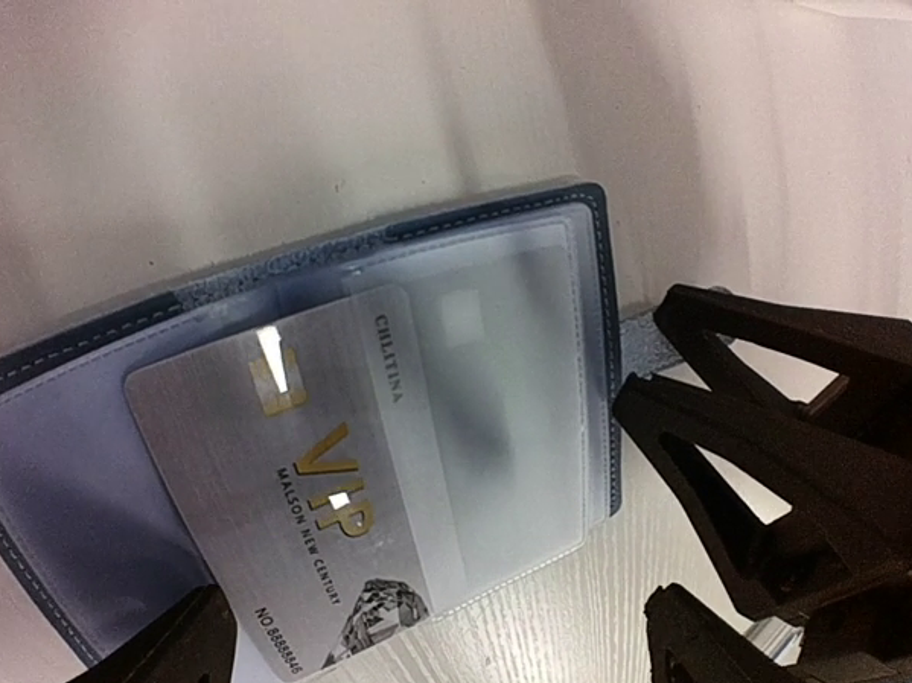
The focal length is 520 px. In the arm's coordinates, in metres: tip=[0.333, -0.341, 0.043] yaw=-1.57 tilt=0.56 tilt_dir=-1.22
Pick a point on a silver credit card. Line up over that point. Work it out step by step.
Silver credit card: at (294, 487)
Spot straight below the gripper: (377, 554)
Offset right in the image ≈ -0.018 m
Offset up in the image ≈ 0.022 m
Image right, in the arm's axes = (cos(yaw), sin(yaw)) = (cos(-1.57), sin(-1.57)) = (0.001, -1.000)
Image up, in the arm's axes = (-sin(yaw), cos(yaw)) = (1.000, 0.001)
Move = offset right · image right + offset up · image up = -0.018 · (0.001, -1.000) + 0.022 · (1.000, 0.001) = (0.022, 0.018) m
Target = tip + move = (0.333, -0.341) + (0.022, 0.018) = (0.355, -0.323) m
Length of the move = √(0.022² + 0.018²) = 0.028 m
Already lined up (within 0.02 m)? 0.028 ≥ 0.02, so no
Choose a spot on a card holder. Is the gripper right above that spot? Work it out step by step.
Card holder: at (57, 381)
Spot straight below the gripper: (377, 554)
Offset right in the image ≈ -0.062 m
Offset up in the image ≈ 0.050 m
Image right, in the arm's axes = (cos(yaw), sin(yaw)) = (cos(-1.57), sin(-1.57)) = (0.001, -1.000)
Image up, in the arm's axes = (-sin(yaw), cos(yaw)) = (1.000, 0.001)
Move = offset right · image right + offset up · image up = -0.062 · (0.001, -1.000) + 0.050 · (1.000, 0.001) = (0.050, 0.062) m
Target = tip + move = (0.333, -0.341) + (0.050, 0.062) = (0.383, -0.279) m
Length of the move = √(0.050² + 0.062²) = 0.080 m
Lined up (within 0.02 m)? 0.080 ≥ 0.02, so no
